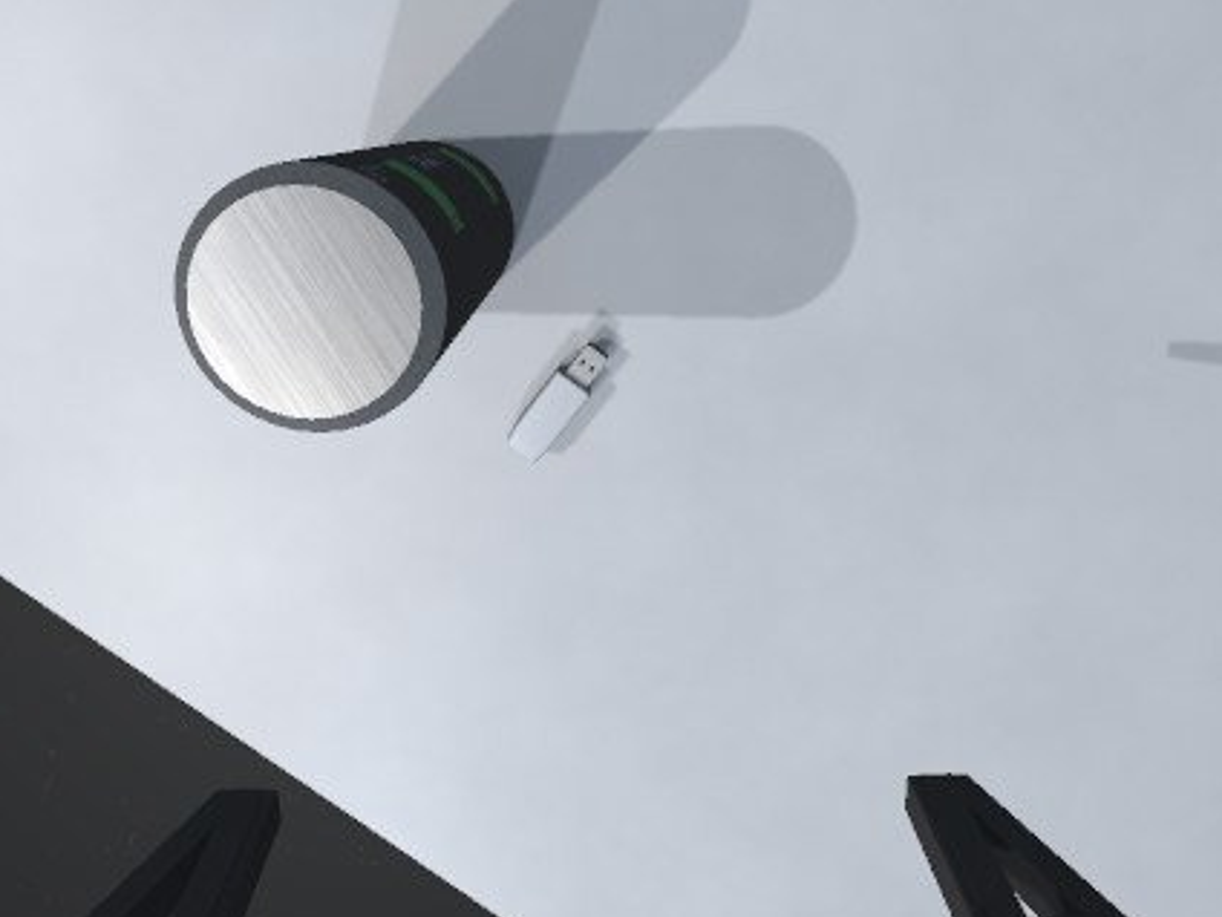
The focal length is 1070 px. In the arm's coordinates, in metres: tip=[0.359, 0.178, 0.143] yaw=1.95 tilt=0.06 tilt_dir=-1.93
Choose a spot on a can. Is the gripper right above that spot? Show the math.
Can: pixel (338, 278)
Spot straight below the gripper: (618, 330)
Gap right in the picture ≈ -0.051 m
Gap up in the picture ≈ 0.039 m
Picture right, in the arm's axes = (cos(yaw), sin(yaw)) = (cos(1.95), sin(1.95)) = (-0.370, 0.929)
Picture up, in the arm's axes = (-sin(yaw), cos(yaw)) = (-0.929, -0.370)
Move = gap right * picture right + gap up * picture up = -0.051 * (-0.370, 0.929) + 0.039 * (-0.929, -0.370) = (-0.017, -0.062) m
New position = tip + move = (0.359, 0.178) + (-0.017, -0.062) = (0.342, 0.116) m
Distance to move = sqrt((-0.017)^2 + (-0.062)^2) = 0.064 m
Lined up (within 0.02 m)? 0.064 >= 0.02, so no
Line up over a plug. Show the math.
Plug: pixel (557, 402)
Spot straight below the gripper: (618, 330)
Gap right in the picture ≈ -0.019 m
Gap up in the picture ≈ -0.020 m
Picture right, in the arm's axes = (cos(yaw), sin(yaw)) = (cos(1.95), sin(1.95)) = (-0.370, 0.929)
Picture up, in the arm's axes = (-sin(yaw), cos(yaw)) = (-0.929, -0.370)
Move = gap right * picture right + gap up * picture up = -0.019 * (-0.370, 0.929) + (-0.020) * (-0.929, -0.370) = (0.026, -0.010) m
New position = tip + move = (0.359, 0.178) + (0.026, -0.010) = (0.385, 0.168) m
Distance to move = sqrt(0.026^2 + (-0.010)^2) = 0.028 m
Lined up already (within 0.02 m)? 0.028 >= 0.02, so no
